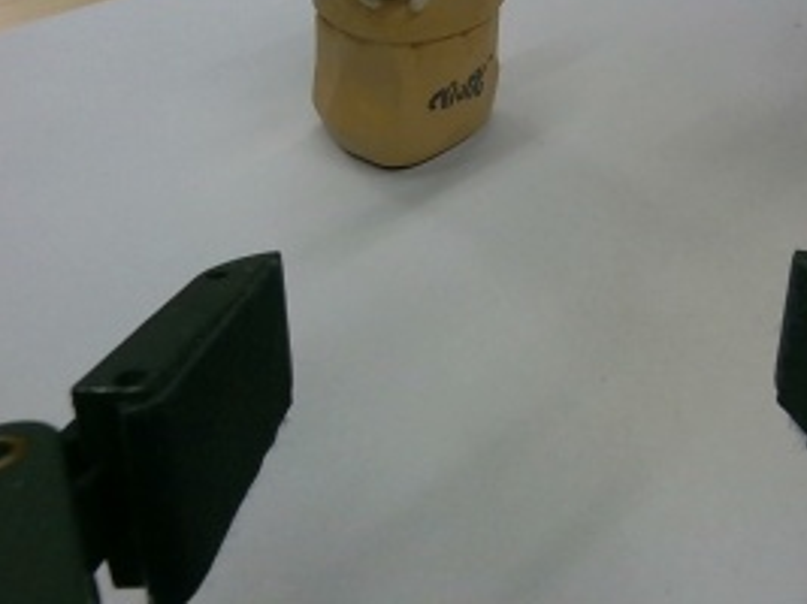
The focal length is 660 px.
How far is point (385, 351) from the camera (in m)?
0.222
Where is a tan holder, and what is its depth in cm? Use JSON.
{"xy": [406, 64], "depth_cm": 25.2}
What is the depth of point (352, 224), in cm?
26.3
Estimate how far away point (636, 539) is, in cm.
18.3
